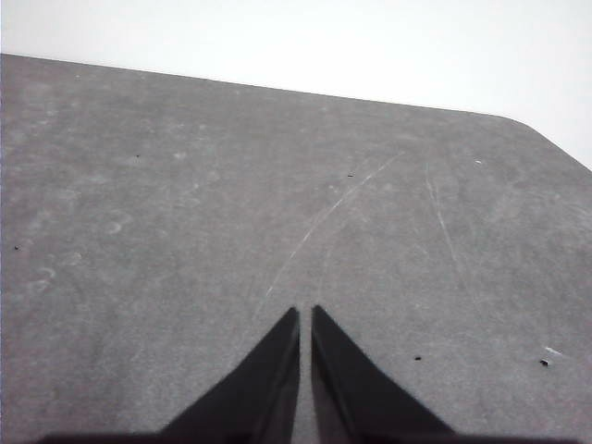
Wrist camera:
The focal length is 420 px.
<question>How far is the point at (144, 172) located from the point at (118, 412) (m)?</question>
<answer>0.245</answer>
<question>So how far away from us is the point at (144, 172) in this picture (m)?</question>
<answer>0.400</answer>
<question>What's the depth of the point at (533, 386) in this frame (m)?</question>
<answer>0.265</answer>
